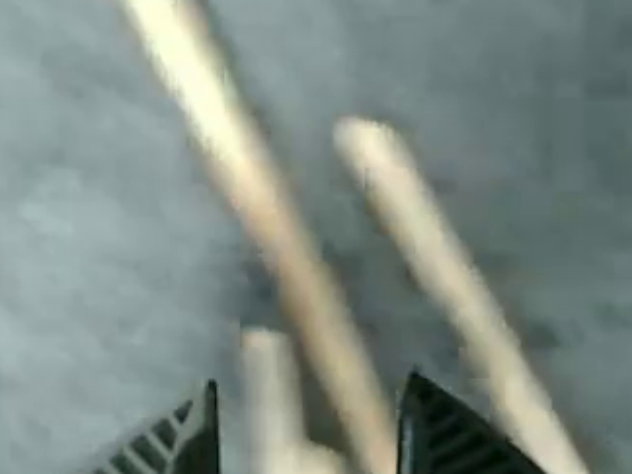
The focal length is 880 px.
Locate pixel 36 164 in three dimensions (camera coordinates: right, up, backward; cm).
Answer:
(-4.2, 1.1, -13.1)

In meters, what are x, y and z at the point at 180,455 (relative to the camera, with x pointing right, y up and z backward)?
(-0.016, -0.026, -0.107)

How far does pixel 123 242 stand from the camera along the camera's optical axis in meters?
0.133

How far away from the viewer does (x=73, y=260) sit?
0.437 feet

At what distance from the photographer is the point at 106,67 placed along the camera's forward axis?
129mm

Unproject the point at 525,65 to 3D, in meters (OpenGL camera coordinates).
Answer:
(0.031, 0.025, -0.131)

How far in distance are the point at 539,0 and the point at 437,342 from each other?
5.3 cm

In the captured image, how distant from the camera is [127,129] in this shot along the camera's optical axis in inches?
5.15

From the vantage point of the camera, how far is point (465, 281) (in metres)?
0.137

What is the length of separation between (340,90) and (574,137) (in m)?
0.035

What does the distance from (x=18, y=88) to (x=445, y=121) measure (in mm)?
63

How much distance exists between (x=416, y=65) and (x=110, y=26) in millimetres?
45

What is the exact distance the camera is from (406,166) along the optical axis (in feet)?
0.438

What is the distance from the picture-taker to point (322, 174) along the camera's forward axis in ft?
0.440

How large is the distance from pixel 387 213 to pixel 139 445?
51 millimetres

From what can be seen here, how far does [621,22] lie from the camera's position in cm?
13.0

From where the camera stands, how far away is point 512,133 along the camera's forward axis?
133mm

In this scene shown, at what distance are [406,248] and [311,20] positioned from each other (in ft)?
0.121
